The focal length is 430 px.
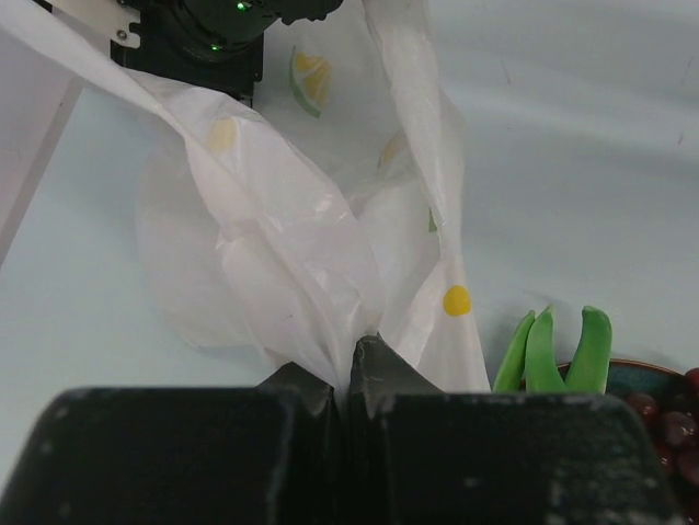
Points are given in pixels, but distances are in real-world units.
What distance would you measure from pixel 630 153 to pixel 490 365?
19.3cm

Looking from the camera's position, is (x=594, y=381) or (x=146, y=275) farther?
(x=146, y=275)

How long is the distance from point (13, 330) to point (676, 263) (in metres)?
0.573

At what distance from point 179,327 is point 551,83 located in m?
0.368

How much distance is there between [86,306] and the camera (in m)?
0.397

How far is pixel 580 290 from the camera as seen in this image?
0.314m

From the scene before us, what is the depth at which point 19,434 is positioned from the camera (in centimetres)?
39.3

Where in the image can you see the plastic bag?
(295, 240)

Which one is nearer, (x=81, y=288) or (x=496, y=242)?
(x=496, y=242)

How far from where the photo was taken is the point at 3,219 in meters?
0.437

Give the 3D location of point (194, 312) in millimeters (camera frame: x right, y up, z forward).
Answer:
(-130, -42, 360)

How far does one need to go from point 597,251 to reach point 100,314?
42.5 cm

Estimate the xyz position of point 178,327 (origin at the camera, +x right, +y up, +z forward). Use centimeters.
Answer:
(-14.7, -5.6, 36.8)

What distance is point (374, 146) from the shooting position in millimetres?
360

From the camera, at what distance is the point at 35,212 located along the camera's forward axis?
1.399 ft

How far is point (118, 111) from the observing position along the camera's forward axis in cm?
42.1

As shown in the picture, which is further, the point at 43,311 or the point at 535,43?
the point at 43,311

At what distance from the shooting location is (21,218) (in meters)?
0.432
